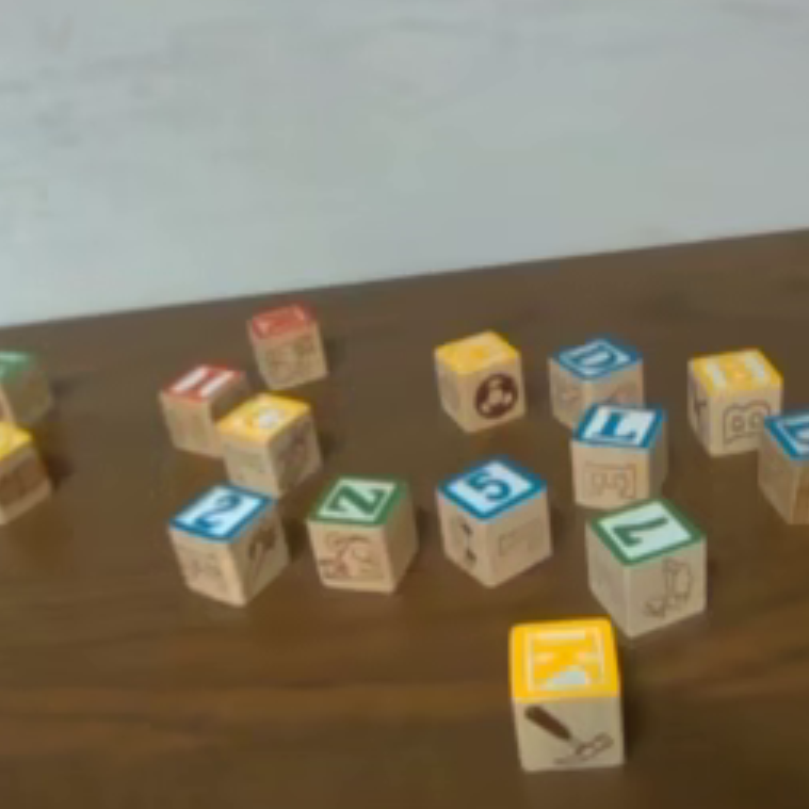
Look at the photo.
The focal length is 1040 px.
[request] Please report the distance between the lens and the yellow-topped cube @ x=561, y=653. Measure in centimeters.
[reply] 29.7 cm.
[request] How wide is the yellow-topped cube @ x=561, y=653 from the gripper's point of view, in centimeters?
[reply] 2.9 cm.
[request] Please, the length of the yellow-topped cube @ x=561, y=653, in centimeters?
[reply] 4.2 cm.
